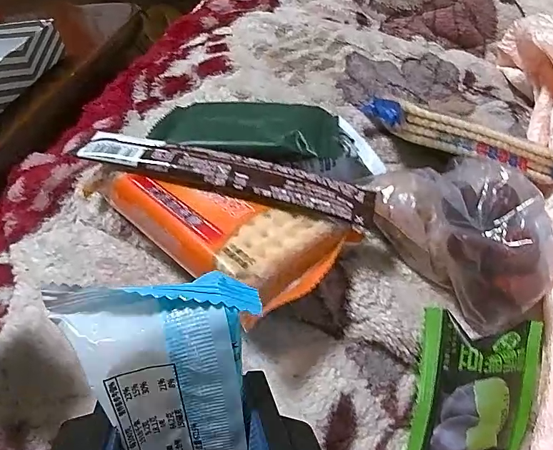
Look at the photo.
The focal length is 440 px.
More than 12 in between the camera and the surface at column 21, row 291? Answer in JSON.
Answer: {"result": false}
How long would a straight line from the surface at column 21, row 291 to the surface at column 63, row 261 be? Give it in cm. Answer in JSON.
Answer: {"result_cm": 2.8}
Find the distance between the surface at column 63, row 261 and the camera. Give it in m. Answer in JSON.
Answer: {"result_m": 0.207}
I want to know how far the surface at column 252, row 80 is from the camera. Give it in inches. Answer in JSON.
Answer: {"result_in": 11.8}
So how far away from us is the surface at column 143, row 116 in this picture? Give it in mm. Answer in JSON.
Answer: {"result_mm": 283}
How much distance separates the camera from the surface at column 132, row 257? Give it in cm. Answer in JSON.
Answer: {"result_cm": 20.5}
